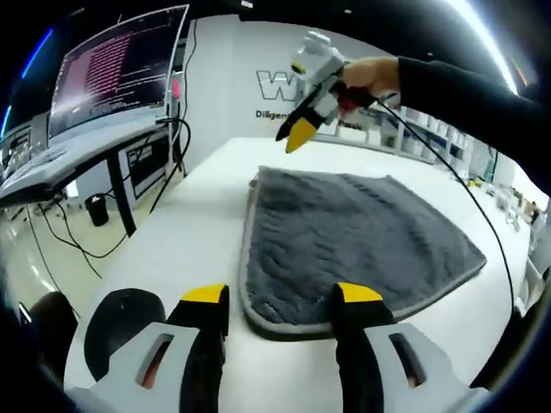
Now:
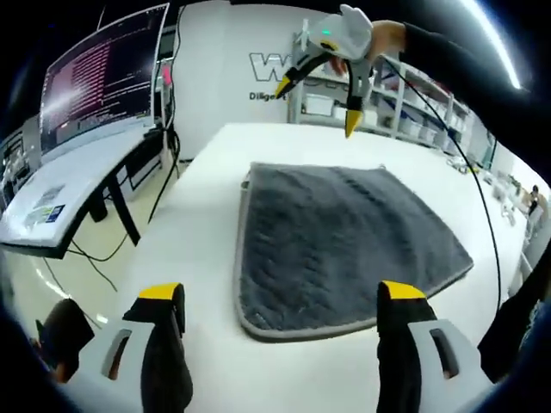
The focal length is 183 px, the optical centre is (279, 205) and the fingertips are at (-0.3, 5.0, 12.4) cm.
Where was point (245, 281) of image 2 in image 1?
[254, 270]
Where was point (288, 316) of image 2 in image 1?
[304, 308]
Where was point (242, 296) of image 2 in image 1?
[249, 283]
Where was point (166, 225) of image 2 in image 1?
[168, 216]
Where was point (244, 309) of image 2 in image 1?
[250, 297]
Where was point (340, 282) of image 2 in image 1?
[358, 274]
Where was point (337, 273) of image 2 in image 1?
[354, 264]
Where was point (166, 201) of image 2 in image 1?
[169, 196]
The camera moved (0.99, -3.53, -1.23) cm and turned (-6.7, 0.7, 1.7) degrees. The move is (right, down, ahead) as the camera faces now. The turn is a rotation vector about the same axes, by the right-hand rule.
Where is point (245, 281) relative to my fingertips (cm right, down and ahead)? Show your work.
In image 1: (254, 270)
Lens distortion: too large to triangulate
Estimated depth ≈ 16.0 cm
Right of the camera ≈ -3.1 cm
Down from the camera ≈ 7.2 cm
Offset = (right, down, depth) - fingertips = (-3.1, 7.2, 16.0) - (-0.3, 5.0, 12.4) = (-2.8, 2.2, 3.6) cm
Between the fingers? no
